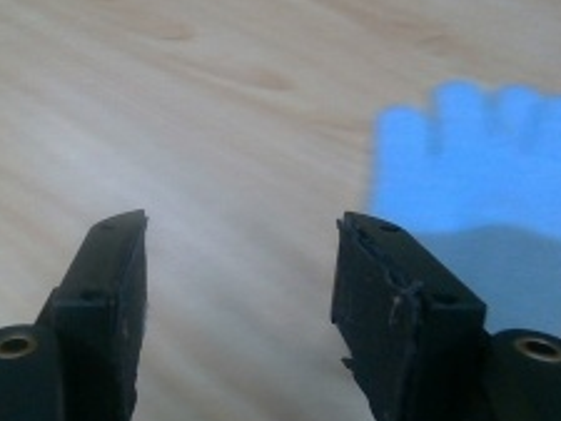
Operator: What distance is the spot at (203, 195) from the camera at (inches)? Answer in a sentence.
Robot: In this image, the depth of the spot at (203, 195) is roughly 7.6 inches.
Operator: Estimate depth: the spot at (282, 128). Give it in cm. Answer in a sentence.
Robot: Relative to the camera, the spot at (282, 128) sits at a depth of 21.5 centimetres.
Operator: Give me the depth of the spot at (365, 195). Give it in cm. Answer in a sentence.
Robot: The spot at (365, 195) sits 20.4 centimetres from the camera.
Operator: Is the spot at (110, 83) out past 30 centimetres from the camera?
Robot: No
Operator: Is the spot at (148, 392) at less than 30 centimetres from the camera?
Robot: Yes
